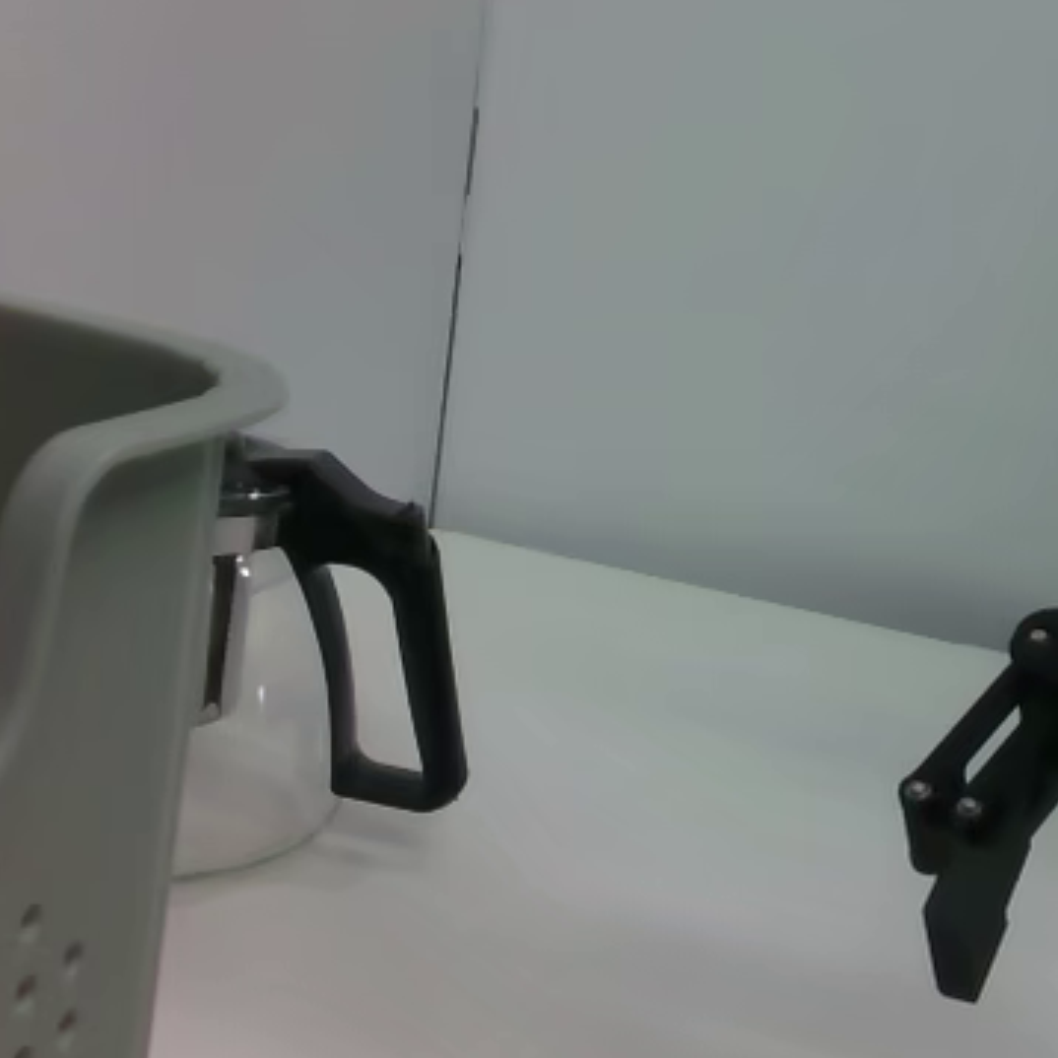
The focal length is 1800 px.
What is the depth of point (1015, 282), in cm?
85.9
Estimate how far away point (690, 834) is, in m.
0.596
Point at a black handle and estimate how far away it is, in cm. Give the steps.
Position in the image: (338, 521)
Opposite edges: (332, 457), (420, 810)
Apparent size = √((420 - 332)² + (810 - 457)²) = 364 px
Physical size ≈ 11.0 cm
Distance = focal length × physical size / apparent size = 1800 × 11.0 / 364 = 54.4 cm
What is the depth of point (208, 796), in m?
0.547
